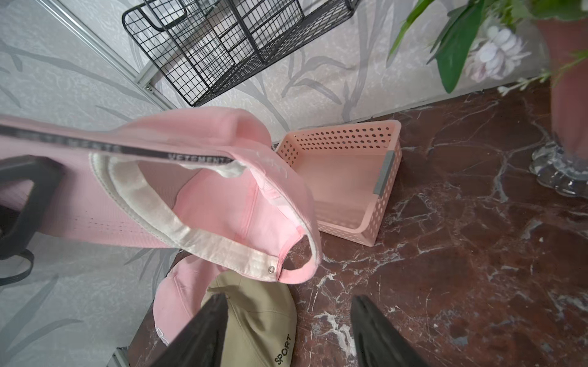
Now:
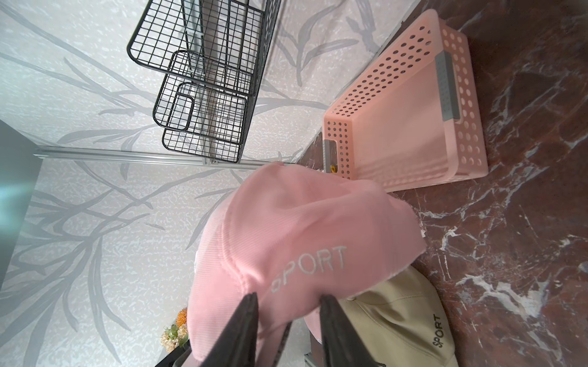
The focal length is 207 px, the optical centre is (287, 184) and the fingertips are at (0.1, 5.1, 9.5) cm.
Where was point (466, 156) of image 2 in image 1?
[370, 225]
